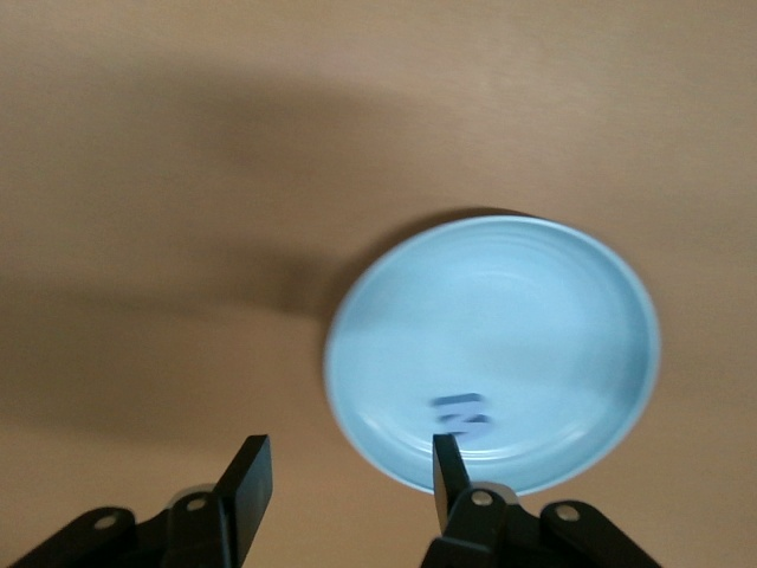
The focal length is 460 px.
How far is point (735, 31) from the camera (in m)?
0.228
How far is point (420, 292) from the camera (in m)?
0.279
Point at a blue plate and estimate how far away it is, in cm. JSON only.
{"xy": [500, 331], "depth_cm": 28.8}
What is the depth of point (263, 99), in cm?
24.5
